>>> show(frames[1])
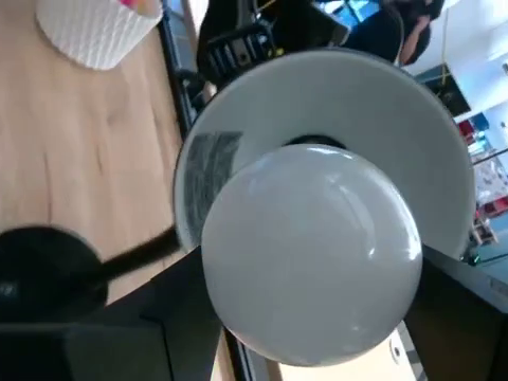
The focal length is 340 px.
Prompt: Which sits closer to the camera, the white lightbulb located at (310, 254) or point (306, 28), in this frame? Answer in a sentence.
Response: The white lightbulb located at (310, 254) sits closer.

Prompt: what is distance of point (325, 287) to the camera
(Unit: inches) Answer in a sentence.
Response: I'd estimate 2.9 inches.

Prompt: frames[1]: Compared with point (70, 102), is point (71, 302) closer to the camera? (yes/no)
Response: Yes

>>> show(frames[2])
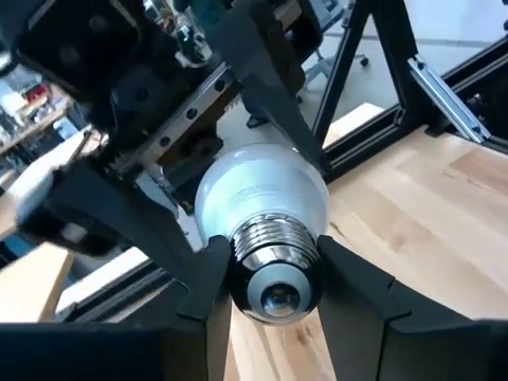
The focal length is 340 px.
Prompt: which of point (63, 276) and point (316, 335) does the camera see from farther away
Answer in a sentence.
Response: Point (63, 276) is further.

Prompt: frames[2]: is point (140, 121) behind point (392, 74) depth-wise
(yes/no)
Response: No

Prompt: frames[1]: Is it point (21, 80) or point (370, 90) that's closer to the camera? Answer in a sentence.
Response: Point (370, 90) is closest.

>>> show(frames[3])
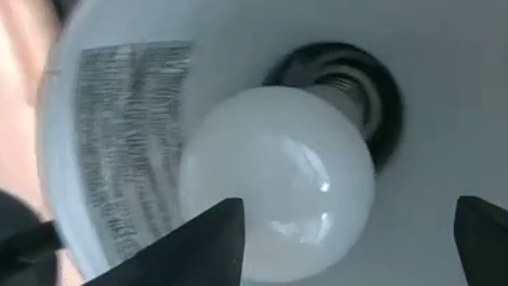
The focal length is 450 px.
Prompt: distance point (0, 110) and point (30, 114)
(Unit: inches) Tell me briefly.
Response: Best guess: 0.9 inches.

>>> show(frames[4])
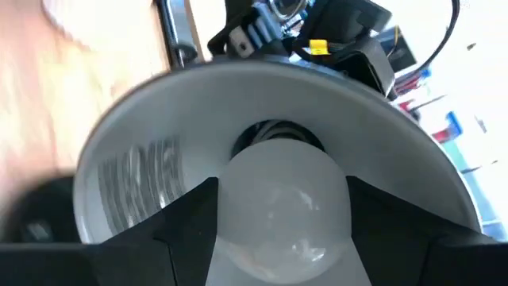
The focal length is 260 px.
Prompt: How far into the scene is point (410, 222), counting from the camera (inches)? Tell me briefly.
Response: Roughly 2.6 inches from the viewpoint.

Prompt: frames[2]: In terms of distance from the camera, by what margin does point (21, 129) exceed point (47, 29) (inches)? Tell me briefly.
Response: 141.4 inches behind.

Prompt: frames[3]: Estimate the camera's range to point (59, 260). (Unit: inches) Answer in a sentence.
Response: I'd say 15.0 inches.

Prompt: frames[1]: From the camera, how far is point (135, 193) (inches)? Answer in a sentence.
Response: I'd estimate 19.5 inches.

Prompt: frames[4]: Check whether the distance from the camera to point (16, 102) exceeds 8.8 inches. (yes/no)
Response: Yes

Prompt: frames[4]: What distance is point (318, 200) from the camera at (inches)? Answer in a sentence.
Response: That's 3.6 inches.

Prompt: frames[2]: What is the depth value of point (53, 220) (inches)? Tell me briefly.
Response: Approximately 7.0 inches.

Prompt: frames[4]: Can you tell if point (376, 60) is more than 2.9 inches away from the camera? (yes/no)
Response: Yes

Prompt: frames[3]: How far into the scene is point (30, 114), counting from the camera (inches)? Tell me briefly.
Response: Roughly 16.3 inches.

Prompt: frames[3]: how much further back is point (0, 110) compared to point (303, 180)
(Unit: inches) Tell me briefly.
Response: Roughly 10.6 inches.

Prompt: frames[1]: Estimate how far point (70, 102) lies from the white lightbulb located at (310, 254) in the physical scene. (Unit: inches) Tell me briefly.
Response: Best guess: 19.4 inches.

